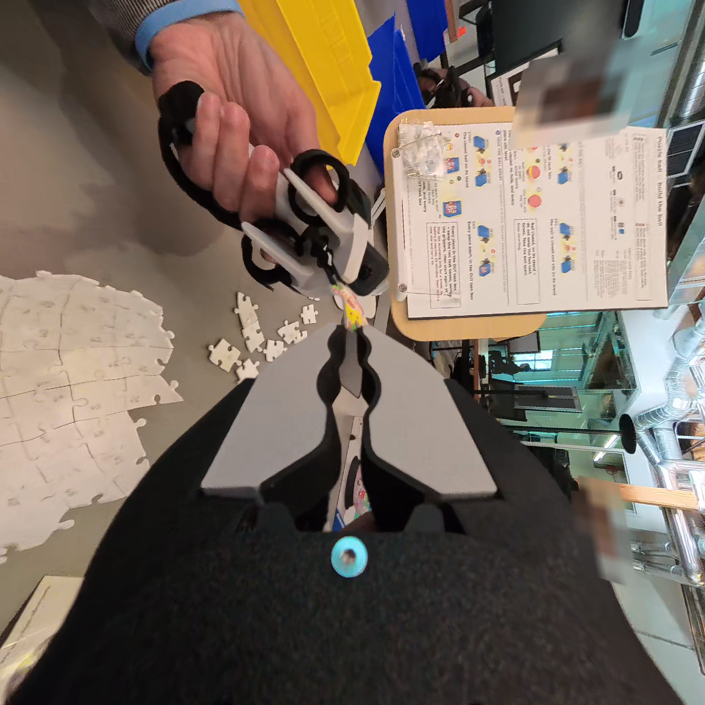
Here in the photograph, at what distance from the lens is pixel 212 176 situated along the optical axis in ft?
0.613

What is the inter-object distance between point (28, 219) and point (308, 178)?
0.181 m

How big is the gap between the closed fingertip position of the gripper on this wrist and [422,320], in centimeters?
32.0

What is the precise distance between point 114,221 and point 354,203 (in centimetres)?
19.0

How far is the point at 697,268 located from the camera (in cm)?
358.7

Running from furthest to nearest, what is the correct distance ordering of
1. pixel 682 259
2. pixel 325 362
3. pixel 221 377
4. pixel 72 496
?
1. pixel 682 259
2. pixel 221 377
3. pixel 72 496
4. pixel 325 362

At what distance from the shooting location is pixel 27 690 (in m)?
0.039

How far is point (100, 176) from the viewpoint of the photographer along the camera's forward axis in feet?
0.734

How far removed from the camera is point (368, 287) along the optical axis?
29.9 centimetres

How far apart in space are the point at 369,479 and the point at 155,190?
30.9cm

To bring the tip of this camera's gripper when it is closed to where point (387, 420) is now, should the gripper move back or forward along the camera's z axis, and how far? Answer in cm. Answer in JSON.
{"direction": "back", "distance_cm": 6.3}

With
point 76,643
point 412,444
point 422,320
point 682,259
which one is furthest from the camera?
point 682,259

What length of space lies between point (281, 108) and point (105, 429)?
9.75 inches

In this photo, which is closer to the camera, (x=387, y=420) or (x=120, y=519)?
(x=120, y=519)

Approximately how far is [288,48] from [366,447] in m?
0.385

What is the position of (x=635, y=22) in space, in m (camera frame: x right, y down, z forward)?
(2.317, -2.695, 2.419)

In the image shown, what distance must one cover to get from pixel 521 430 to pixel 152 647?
14.093ft

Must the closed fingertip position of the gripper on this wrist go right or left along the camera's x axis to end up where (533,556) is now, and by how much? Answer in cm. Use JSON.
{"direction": "right", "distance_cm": 3.3}

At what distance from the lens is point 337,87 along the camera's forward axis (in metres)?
0.463

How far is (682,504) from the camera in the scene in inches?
130.64

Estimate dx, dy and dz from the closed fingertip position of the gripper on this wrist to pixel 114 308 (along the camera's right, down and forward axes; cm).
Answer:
(-14.8, -1.7, 4.1)

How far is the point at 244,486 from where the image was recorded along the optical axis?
6.3cm

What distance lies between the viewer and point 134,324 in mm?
193

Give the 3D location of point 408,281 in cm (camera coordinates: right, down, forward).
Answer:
(8.2, -10.4, 43.4)

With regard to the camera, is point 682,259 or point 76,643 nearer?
point 76,643

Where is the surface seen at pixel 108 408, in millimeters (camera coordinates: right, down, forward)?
(-172, 39, 208)

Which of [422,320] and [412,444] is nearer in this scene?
[412,444]
